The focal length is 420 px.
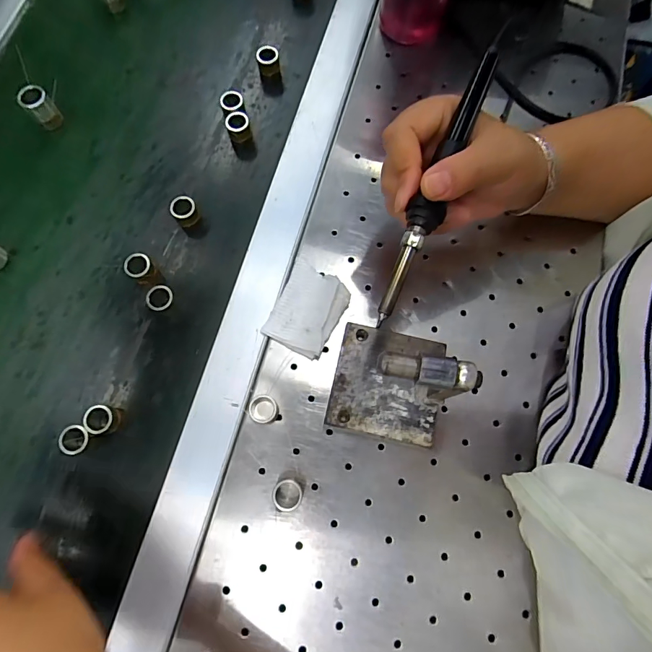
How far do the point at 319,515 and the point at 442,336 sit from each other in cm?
16.4

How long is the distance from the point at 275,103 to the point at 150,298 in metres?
0.224

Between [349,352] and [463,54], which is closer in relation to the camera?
[349,352]

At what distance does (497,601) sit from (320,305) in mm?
241

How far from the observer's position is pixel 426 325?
0.340m

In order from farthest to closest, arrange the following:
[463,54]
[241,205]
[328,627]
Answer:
[463,54]
[241,205]
[328,627]

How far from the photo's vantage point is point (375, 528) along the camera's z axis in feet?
0.976

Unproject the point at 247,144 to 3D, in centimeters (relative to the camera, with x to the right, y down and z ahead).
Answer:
(-7.1, -16.5, 38.2)

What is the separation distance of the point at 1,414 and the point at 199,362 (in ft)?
0.503

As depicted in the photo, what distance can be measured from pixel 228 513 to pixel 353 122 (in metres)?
0.345

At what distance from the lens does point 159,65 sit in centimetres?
41.8

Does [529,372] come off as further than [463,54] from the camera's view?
No

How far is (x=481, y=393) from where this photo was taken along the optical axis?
1.067 feet

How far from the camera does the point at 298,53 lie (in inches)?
16.60

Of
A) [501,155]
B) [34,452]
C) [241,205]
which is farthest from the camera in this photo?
[241,205]

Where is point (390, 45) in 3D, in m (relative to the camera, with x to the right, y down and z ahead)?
(0.064, -0.278, 0.419)

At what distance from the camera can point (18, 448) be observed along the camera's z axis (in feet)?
1.027

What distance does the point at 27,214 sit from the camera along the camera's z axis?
365mm

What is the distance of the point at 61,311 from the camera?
0.341m

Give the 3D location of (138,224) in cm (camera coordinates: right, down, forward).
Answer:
(-16.4, -8.9, 36.8)

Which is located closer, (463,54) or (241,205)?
(241,205)

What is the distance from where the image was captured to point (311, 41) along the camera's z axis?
43.2 cm

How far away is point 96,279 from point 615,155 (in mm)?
407
